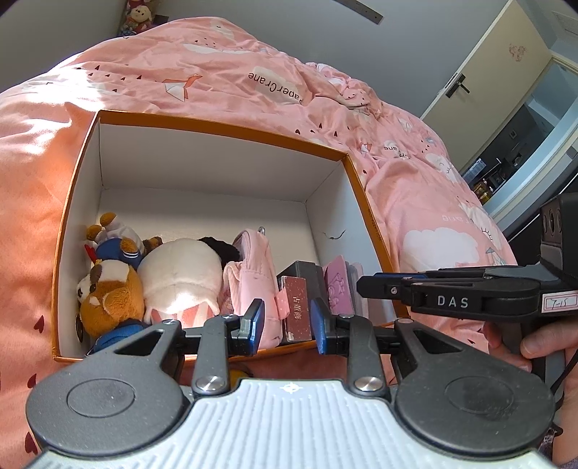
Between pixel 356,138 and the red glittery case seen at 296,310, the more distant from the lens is pixel 356,138.
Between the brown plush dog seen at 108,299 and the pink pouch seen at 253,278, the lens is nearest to the brown plush dog.
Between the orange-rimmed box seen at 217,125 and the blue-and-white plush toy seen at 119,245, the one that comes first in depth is the blue-and-white plush toy.
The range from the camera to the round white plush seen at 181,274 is 21 cm.
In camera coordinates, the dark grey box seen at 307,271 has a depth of 27 cm.
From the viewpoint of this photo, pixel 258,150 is 30 cm away.
